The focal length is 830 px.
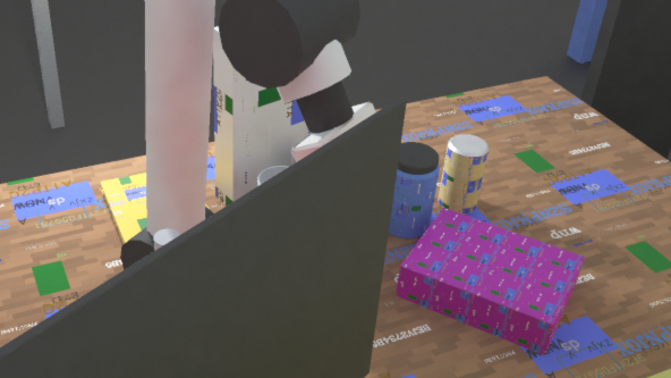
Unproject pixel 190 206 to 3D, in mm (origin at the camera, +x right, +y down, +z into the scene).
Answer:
(-182, 21, 1038)

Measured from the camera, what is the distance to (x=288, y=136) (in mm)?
1359

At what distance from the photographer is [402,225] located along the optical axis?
1316mm

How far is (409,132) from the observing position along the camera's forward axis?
161.1 centimetres

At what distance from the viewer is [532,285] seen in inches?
46.36

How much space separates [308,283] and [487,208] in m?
0.719

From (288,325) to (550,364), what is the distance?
1.676ft

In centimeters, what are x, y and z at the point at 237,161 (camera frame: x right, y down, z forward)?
(-15.6, -4.3, 131.1)

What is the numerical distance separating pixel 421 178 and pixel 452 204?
14.6 cm

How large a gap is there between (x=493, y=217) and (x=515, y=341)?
0.292 meters

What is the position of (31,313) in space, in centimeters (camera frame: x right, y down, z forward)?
(-42.5, 17.4, 113.7)

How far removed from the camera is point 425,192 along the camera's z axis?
128.4cm

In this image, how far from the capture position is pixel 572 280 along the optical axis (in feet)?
3.912

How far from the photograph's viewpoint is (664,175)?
5.077 feet

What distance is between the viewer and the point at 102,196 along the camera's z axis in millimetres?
1370

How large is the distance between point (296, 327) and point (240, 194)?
0.596m

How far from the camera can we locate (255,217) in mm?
645
